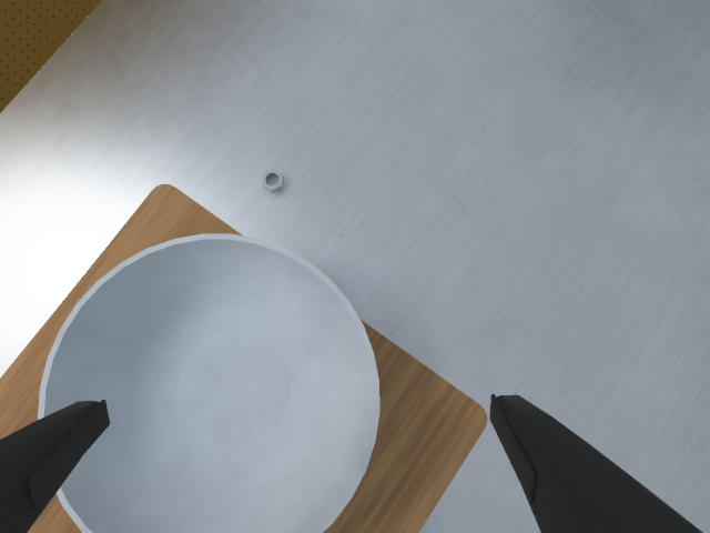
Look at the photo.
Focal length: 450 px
What is the distance between the camera and the bowl @ (215, 392)?

Depth: 27.2 centimeters.

Pick the nearer of the spot at (138, 495) and the spot at (551, 202).

Going with the spot at (138, 495).

Find the distance between the nut @ (269, 176) and the camera.

About 29.3 centimeters.

The spot at (264, 31) is how far from the camera?

The spot at (264, 31) sits about 31.0 centimeters away.

